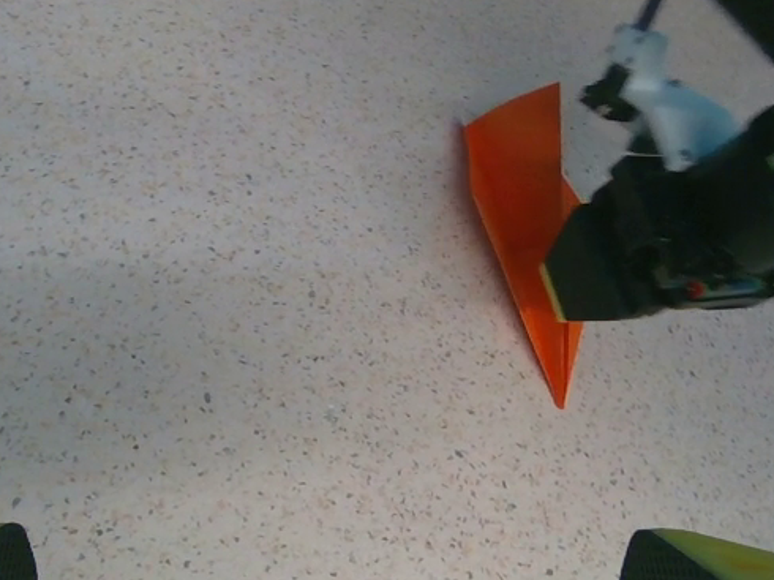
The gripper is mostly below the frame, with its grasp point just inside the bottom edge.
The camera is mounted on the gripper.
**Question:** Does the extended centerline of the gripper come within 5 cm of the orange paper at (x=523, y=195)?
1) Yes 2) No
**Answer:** 2) No

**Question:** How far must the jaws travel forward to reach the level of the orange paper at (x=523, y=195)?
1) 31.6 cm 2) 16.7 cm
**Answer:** 1) 31.6 cm

